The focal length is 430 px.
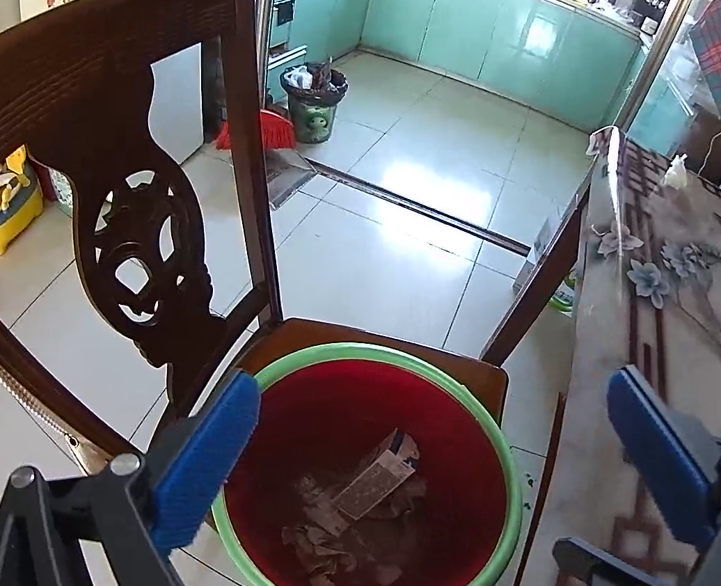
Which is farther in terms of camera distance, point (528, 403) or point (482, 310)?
point (482, 310)

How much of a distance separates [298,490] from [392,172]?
4.767ft

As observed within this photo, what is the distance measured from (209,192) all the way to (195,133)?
29.2 cm

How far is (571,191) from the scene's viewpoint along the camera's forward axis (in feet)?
6.003

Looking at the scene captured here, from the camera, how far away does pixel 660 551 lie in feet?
0.661

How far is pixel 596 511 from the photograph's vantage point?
8.96 inches

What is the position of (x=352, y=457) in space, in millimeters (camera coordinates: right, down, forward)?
(-14, 190, 472)

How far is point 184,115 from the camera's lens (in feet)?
4.708

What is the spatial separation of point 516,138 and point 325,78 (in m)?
1.091

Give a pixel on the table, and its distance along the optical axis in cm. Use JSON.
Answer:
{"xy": [667, 300], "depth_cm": 35.8}

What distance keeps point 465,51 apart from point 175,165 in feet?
8.157

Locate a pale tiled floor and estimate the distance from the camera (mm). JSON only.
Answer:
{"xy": [438, 175], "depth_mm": 1738}

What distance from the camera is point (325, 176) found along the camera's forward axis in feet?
5.366

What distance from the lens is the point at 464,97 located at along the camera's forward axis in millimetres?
2312

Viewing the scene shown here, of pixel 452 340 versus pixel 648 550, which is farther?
pixel 452 340

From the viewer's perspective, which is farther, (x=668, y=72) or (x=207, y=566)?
(x=668, y=72)

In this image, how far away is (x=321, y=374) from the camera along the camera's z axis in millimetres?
381

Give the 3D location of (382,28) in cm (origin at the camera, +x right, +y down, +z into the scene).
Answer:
(8.4, -171.1, 240.9)

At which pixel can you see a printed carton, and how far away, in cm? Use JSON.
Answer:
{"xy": [379, 473], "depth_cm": 42.6}

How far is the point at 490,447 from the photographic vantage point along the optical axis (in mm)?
340

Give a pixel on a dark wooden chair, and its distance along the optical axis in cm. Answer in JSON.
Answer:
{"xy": [111, 90], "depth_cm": 28.5}
